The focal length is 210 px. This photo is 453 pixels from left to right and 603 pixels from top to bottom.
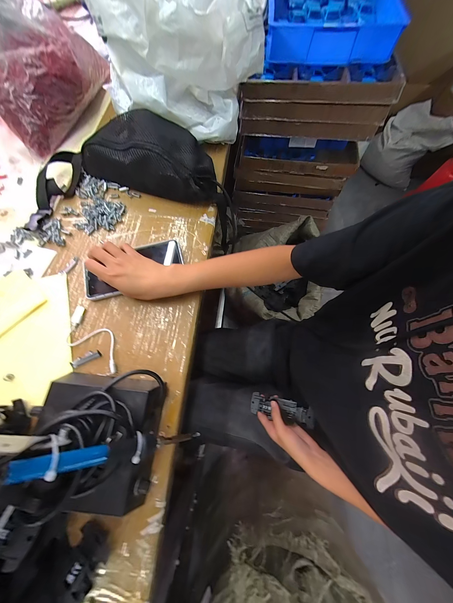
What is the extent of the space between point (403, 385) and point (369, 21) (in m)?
1.253

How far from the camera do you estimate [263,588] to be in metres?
0.345

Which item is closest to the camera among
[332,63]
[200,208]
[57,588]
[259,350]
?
[57,588]

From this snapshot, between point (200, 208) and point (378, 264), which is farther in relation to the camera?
point (200, 208)

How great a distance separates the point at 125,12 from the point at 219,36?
150mm

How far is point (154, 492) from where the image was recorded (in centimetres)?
25.9

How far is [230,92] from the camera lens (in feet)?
1.405

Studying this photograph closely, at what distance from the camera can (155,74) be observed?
38.6 centimetres

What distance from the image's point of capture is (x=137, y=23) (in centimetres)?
32.9

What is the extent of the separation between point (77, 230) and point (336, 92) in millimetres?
824

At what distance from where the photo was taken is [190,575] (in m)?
0.707

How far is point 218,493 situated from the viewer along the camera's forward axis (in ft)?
2.258

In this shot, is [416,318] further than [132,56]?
No

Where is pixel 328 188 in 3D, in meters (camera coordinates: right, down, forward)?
(0.440, -0.489, 0.885)

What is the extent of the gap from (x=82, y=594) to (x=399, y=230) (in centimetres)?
50.5

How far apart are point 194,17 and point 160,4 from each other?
0.056 meters

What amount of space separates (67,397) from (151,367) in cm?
10.0

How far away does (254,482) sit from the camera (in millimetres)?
642

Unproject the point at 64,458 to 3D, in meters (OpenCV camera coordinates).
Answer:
(-0.136, 0.131, 0.172)

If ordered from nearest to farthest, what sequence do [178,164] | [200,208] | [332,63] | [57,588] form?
[57,588] → [178,164] → [200,208] → [332,63]

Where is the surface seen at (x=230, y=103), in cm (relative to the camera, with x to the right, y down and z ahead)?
(0.9, -41.6, 43.1)

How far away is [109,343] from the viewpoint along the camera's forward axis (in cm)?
31.8

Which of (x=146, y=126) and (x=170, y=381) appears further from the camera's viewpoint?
(x=146, y=126)
